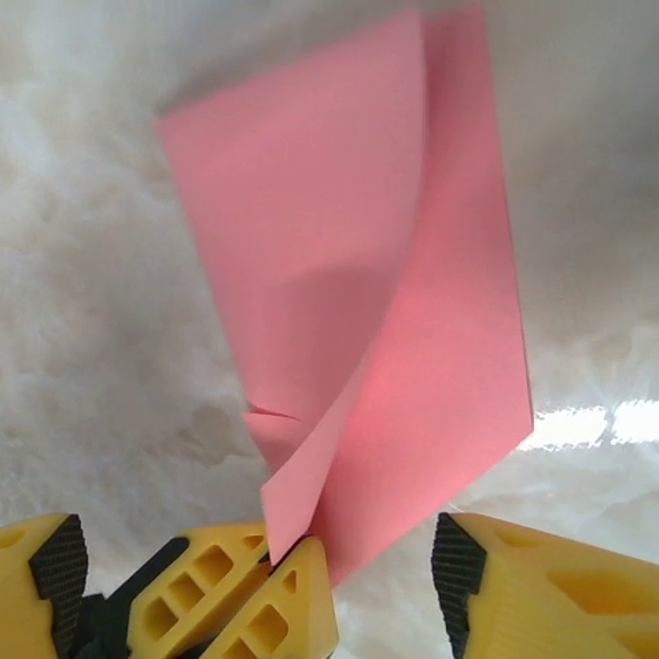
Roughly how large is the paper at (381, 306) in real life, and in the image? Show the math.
Actual span ≈ 13.4 cm
Edge pixels: (315, 52), (435, 508)
Apparent span = √((435 - 315)² + (508 - 52)²) = 472 px
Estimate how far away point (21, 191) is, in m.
0.233
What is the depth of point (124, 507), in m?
0.320
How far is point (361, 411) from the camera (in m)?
0.169
